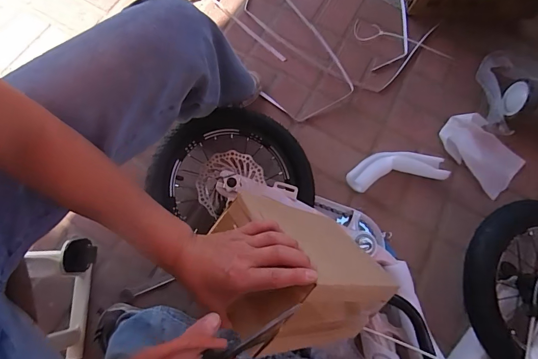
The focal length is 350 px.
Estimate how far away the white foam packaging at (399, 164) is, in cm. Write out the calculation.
Edge pixels: (345, 176), (443, 161)
Real size ≈ 23.7 cm
Apparent size = sqrt((443 - 345)^2 + (176 - 161)^2) = 99 px
Distance from the camera = focal length * real size / apparent size = 350 * 23.7 / 99 = 83.8 cm
